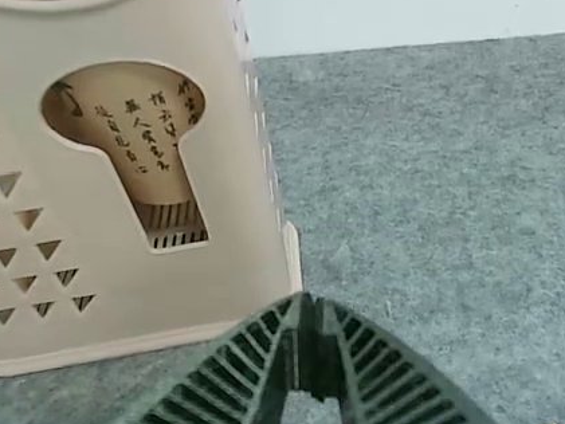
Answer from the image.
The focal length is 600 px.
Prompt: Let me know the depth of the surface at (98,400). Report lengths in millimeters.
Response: 256 millimeters.

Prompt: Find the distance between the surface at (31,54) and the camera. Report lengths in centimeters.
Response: 17.7 centimeters.

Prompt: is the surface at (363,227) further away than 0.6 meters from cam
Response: No.

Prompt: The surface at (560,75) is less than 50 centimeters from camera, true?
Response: Yes.

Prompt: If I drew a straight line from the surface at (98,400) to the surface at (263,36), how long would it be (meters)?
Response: 0.295 meters.

